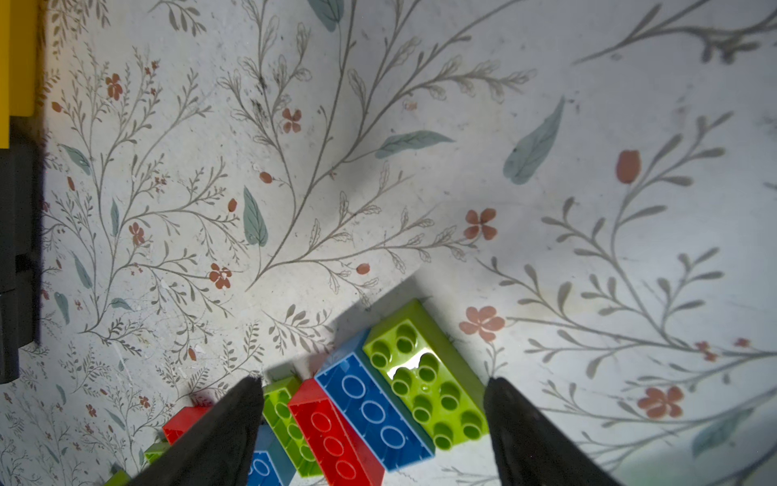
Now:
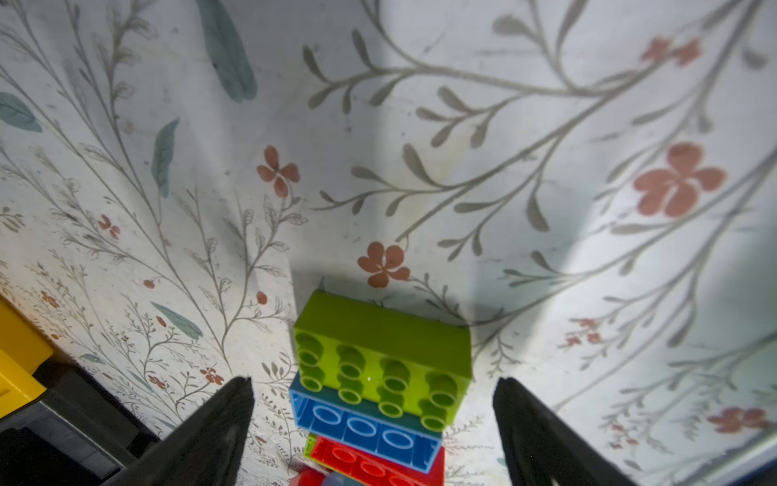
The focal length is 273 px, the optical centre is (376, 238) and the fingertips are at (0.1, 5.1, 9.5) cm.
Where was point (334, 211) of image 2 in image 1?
[489, 272]
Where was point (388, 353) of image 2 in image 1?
[456, 380]
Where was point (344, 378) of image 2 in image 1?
[412, 375]
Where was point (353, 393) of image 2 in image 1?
[407, 388]
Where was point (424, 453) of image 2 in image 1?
[403, 459]
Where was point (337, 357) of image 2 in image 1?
[418, 358]
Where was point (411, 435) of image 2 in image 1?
[409, 440]
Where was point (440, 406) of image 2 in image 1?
[461, 435]
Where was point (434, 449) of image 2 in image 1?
[419, 459]
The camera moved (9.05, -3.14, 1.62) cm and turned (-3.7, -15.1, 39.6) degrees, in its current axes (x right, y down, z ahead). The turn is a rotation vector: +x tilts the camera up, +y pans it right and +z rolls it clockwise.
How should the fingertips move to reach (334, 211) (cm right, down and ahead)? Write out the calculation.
Match in image 1: (489, 272)
Lens distortion: small
Without the rotation = (489, 272) rotated by (3.7, 15.1, -39.6) degrees = (569, 140)
Disparity in x = 569 - 334 = 235 px
Pixels from centre = 569 - 376 = 193 px
Depth = (focal length * move right - pixels from centre * move ahead) / disparity = (273 * 9.05 - 193 * 1.62) / 235 = (2470.65 - 312.66) / 235 = 2157.99 / 235 = 9.2 cm
Right of the camera = (x - centre x) * depth / focal length = (334 - 376) * 9.2 / 273 = -1.4 cm
Down from the camera = (y - centre y) * depth / focal length = (211 - 238) * 9.2 / 273 = -0.9 cm
From the fingertips = (right, down, depth) - fingertips = (-1.4, -0.9, 9.2) - (0.1, 5.1, 9.5) = (-1.5, -6.0, -0.3) cm
Between the fingers? no
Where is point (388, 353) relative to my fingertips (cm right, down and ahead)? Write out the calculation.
Match in image 1: (456, 380)
Lens distortion: small
Without the rotation = (456, 380) rotated by (3.7, 15.1, -39.6) degrees = (616, 261)
Disparity in x = 616 - 388 = 228 px
Pixels from centre = 616 - 376 = 240 px
Depth = (focal length * move right - pixels from centre * move ahead) / disparity = (273 * 9.05 - 240 * 1.62) / 228 = (2470.65 - 388.8) / 228 = 2081.85 / 228 = 9.1 cm
Right of the camera ~ 0.4 cm
Down from the camera ~ 3.6 cm
From the fingertips = (right, down, depth) - fingertips = (0.4, 3.6, 9.1) - (0.1, 5.1, 9.5) = (0.3, -1.5, -0.4) cm
Between the fingers? maybe
